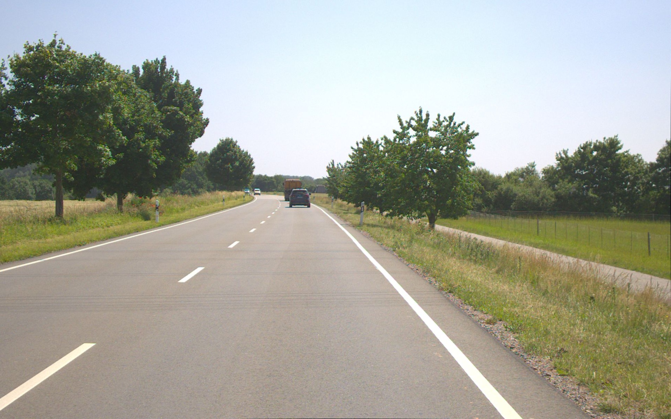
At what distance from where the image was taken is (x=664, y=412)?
28.1 feet

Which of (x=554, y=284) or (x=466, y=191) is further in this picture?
(x=466, y=191)

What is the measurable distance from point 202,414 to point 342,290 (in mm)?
9904

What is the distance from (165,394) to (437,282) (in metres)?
11.2

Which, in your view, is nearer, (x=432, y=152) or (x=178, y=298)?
(x=178, y=298)

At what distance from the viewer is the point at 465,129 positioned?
53006mm

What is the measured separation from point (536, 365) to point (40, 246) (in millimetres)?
20657

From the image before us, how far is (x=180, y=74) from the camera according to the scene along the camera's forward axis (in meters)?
76.1

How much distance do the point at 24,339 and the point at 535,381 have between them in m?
5.35

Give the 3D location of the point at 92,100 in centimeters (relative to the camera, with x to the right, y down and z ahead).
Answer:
(-866, -376, 4296)

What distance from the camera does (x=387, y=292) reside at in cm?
1786

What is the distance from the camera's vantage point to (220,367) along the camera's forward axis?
10.4 meters

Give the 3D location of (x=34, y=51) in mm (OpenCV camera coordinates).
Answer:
(-10837, -5562, 43459)

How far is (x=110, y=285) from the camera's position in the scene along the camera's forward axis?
60.8ft

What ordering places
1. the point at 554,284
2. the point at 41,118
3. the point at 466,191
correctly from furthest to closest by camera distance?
the point at 466,191, the point at 41,118, the point at 554,284

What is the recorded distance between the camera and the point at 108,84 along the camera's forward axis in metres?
42.8

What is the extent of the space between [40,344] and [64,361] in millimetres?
1347

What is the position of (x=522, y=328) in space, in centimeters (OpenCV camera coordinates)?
(210, 136, 1330)

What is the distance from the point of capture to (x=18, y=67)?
43546 millimetres

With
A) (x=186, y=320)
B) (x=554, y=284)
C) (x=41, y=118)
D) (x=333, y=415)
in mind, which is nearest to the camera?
(x=333, y=415)

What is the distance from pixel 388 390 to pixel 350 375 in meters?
0.70

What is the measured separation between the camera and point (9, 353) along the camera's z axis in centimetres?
1102

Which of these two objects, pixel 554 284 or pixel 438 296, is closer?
pixel 438 296
